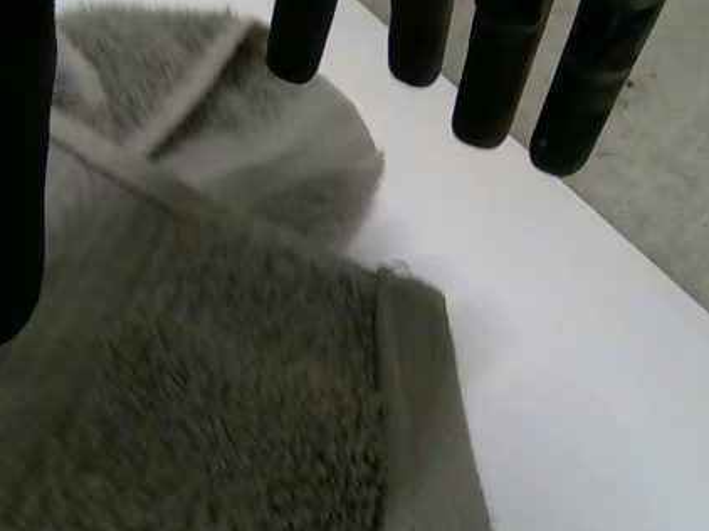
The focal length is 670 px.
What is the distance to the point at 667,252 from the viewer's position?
47.1 centimetres

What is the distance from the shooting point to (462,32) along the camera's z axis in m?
0.520

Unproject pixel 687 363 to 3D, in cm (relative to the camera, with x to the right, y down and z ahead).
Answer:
(19.0, 5.6, 39.1)

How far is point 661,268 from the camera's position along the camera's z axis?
47.5 cm

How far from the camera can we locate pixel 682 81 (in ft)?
1.469

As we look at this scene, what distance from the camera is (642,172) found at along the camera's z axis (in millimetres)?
471

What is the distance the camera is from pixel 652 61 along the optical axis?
1.493ft

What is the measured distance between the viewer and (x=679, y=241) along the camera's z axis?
46.6 cm

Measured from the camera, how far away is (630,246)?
457mm

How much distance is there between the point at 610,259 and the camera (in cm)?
43.2

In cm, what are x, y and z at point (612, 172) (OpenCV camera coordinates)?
(18.0, -6.5, 48.0)

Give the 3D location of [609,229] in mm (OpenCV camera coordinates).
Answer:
(171, -24, 463)
